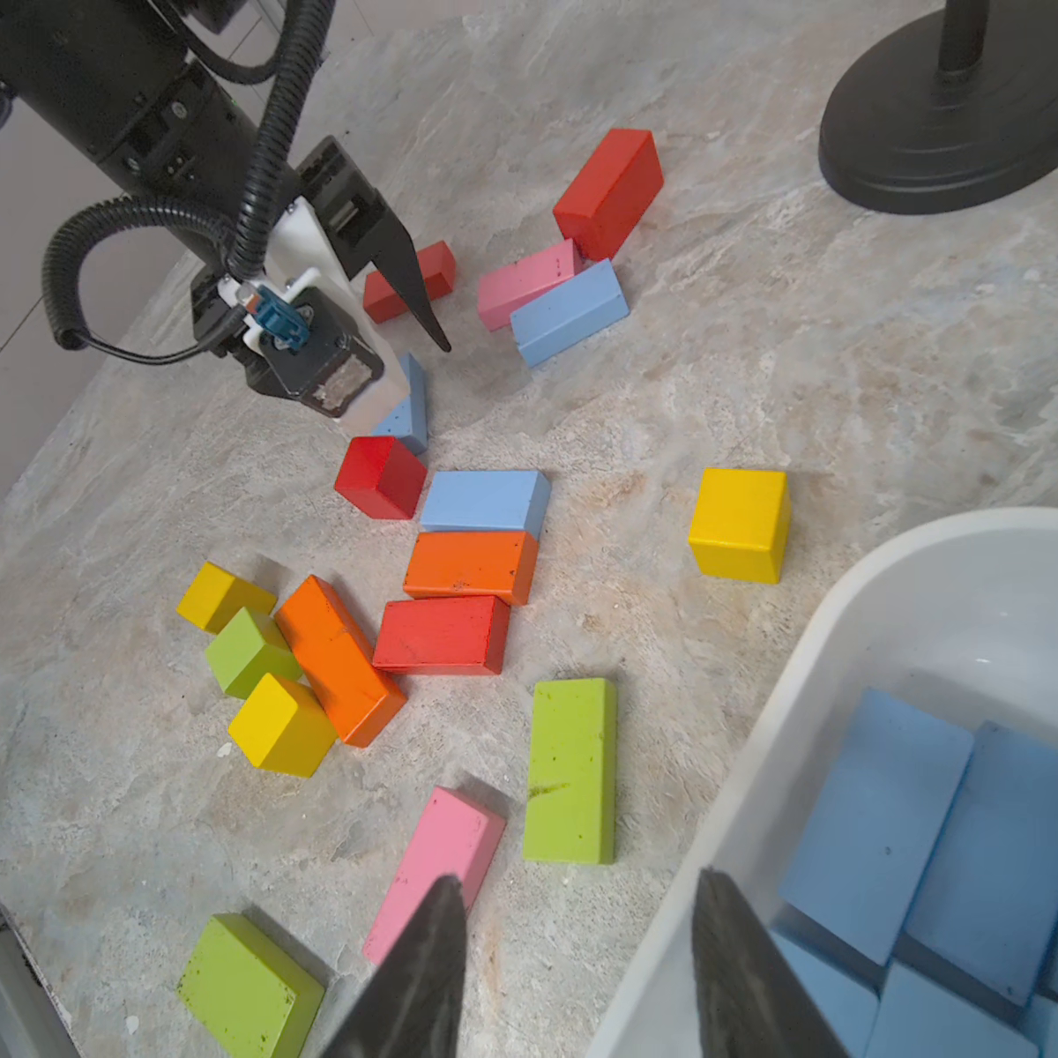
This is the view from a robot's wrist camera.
Q1. the orange brick at column 360, row 696, width
Measure in centimeters. Answer in JSON.
A1. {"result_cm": 3.5}

